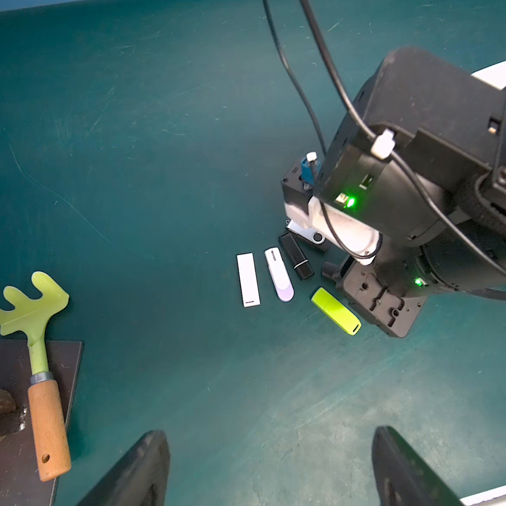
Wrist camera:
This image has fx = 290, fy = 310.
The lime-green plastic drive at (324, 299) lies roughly 225 mm from the fingertips.
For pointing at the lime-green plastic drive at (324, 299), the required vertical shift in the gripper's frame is down.
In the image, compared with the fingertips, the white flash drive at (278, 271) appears higher.
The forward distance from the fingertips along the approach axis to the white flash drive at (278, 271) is 215 mm.
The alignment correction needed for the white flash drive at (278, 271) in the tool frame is 5 mm right and 69 mm down.
